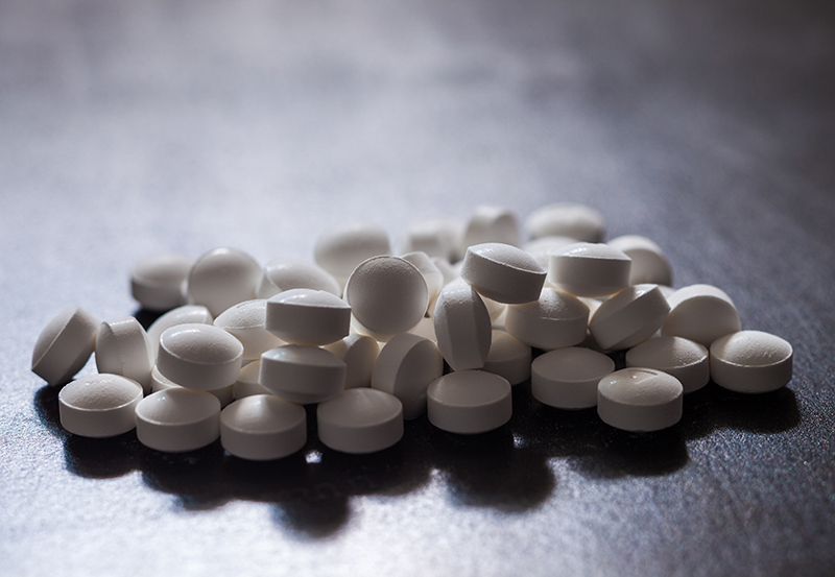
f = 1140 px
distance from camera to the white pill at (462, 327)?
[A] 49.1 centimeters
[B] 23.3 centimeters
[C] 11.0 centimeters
C
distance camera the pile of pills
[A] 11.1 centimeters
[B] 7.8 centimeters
A
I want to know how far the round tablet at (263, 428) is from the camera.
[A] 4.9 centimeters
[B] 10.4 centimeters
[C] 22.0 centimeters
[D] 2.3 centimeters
B
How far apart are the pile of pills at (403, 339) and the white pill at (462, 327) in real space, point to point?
0.6 centimeters.
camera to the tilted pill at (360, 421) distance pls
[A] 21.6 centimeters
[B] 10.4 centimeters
B
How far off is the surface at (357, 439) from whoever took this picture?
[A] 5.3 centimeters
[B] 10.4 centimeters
B
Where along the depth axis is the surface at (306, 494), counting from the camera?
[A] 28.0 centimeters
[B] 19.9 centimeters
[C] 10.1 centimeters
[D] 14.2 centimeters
C
